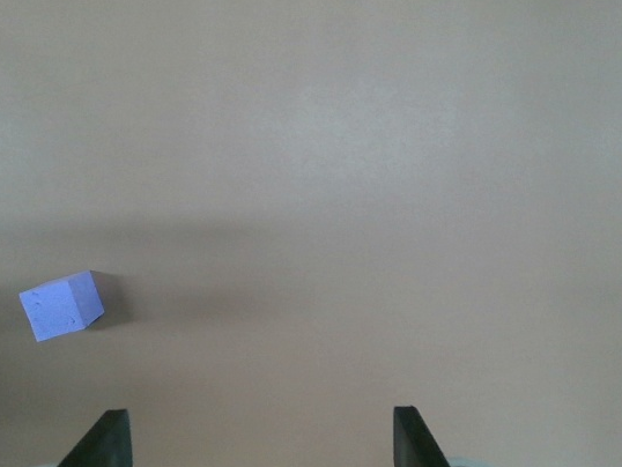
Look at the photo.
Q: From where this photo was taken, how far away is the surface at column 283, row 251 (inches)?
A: 23 inches.
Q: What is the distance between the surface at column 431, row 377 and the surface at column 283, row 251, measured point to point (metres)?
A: 0.27 metres.
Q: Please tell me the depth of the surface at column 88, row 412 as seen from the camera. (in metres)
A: 0.58 metres.
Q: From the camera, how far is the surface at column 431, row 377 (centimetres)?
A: 62 centimetres.
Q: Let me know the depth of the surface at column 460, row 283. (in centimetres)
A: 60 centimetres.
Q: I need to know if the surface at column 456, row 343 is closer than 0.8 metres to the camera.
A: Yes.
